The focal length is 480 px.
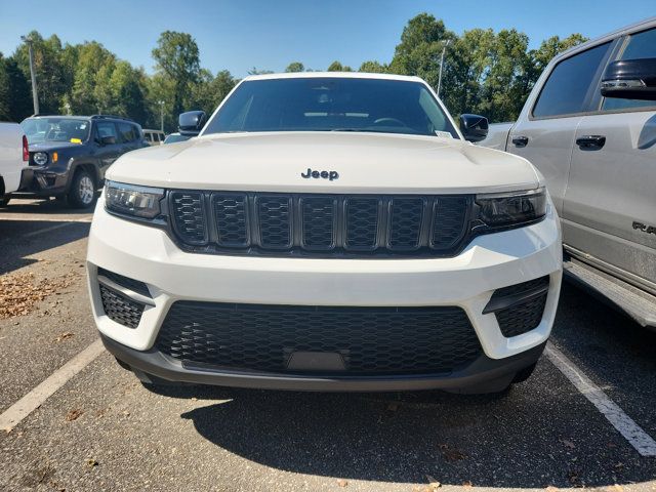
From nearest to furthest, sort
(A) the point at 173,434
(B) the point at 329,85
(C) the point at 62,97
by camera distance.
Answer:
1. (A) the point at 173,434
2. (B) the point at 329,85
3. (C) the point at 62,97

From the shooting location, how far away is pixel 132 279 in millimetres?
1873

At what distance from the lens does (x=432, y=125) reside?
10.1 feet

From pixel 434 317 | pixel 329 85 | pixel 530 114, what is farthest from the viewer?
pixel 530 114

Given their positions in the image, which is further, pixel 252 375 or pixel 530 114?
pixel 530 114

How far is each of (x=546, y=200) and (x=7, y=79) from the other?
6720 centimetres

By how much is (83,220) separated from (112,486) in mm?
7061

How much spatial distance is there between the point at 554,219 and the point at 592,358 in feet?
4.85

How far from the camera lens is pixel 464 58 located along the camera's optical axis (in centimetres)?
5181

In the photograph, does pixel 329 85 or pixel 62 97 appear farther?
pixel 62 97

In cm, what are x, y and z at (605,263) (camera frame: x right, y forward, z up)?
(175, 302, -11)

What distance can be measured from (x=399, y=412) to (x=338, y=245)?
43.9 inches

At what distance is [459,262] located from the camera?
1.77 meters

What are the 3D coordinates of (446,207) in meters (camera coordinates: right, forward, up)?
(0.45, 1.82, 0.15)

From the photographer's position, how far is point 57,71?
232 ft

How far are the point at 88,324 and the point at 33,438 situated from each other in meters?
1.48

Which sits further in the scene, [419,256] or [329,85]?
[329,85]

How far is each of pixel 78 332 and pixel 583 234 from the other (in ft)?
11.8

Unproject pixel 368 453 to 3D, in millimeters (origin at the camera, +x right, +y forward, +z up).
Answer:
(181, 2125, -925)

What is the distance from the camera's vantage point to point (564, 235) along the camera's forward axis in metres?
3.51

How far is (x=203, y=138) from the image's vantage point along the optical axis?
9.07 feet

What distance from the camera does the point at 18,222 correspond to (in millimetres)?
7656

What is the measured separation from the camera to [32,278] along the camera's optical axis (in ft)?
15.4
